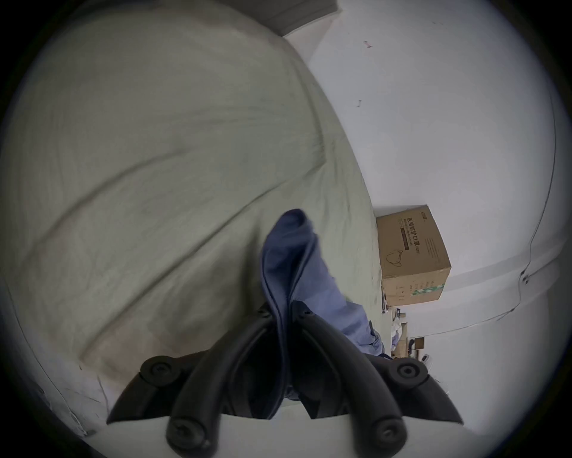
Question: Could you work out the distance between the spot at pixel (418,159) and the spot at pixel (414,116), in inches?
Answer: 12.2 in

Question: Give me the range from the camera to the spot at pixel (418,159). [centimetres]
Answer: 87.5 cm

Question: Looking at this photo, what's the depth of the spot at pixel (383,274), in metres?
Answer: 0.978 m

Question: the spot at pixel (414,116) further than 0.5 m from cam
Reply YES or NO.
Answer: YES

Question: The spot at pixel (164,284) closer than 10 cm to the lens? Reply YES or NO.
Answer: YES

